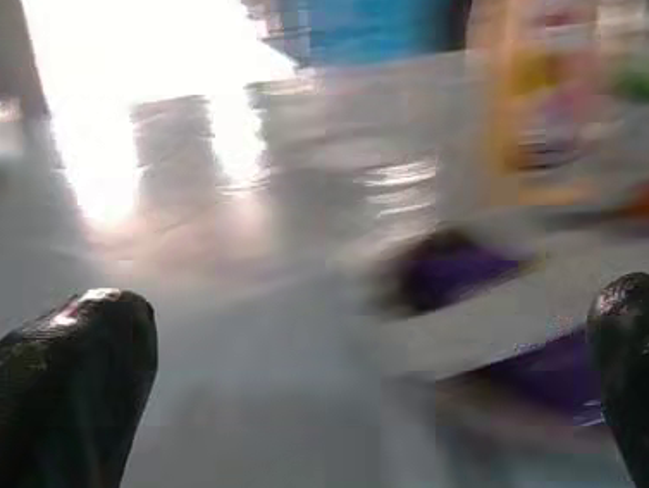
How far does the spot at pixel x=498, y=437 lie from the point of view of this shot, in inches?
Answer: The camera is 8.6 in from the spot at pixel x=498, y=437.
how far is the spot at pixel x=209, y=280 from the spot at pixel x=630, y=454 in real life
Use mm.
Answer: Straight line: 283 mm.
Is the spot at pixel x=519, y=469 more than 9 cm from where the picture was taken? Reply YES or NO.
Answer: YES
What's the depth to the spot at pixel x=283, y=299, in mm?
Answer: I'd estimate 322 mm.
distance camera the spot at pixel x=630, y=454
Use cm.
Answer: I'd say 8.6 cm.
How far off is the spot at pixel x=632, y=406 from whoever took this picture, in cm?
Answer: Approximately 8.4 cm.
